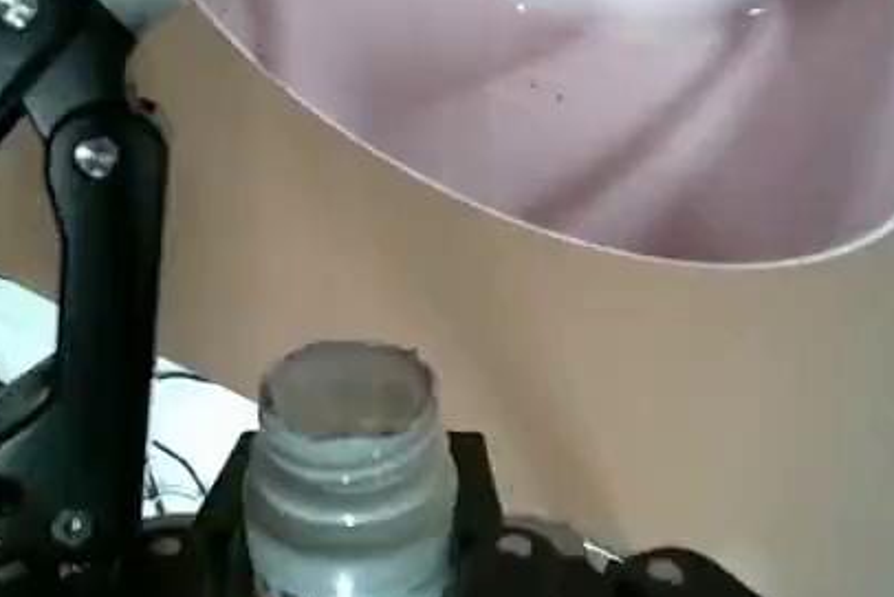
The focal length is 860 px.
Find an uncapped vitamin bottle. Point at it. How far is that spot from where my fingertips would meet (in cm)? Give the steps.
Where the fingertips would meet: at (366, 474), depth: about 15.6 cm
Uncapped vitamin bottle: at (351, 593), depth: about 11.3 cm
Ahead = object depth - fingertip depth = 11.3 - 15.6 = -4.3 cm
Right of the fingertips: about 0.0 cm
Down from the fingertips: about 0.2 cm
Straight-line distance = sqrt(ahead^2 + right^2 + down^2) = sqrt((-4.3)^2 + 0.0^2 + 0.2^2) = 4.3 cm
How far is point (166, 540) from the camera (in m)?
0.11
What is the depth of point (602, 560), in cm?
55.9
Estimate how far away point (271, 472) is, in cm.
11.6
